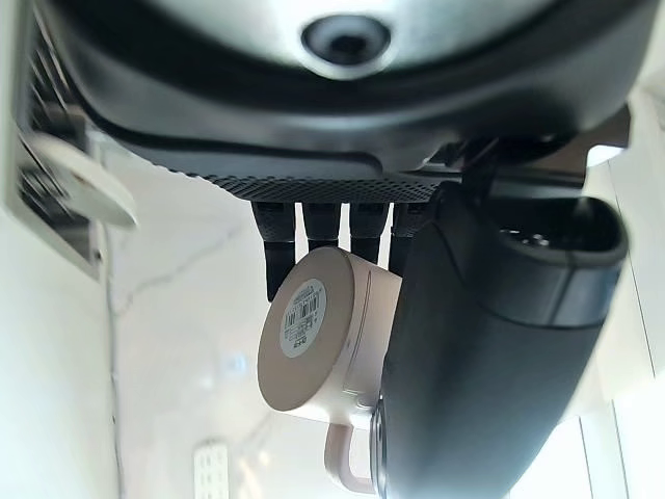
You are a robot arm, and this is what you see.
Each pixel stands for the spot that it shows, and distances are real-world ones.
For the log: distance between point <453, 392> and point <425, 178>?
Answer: 5.1 cm
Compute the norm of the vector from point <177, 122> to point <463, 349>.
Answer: 6.4 cm
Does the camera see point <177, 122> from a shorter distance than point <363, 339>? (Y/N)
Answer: Y
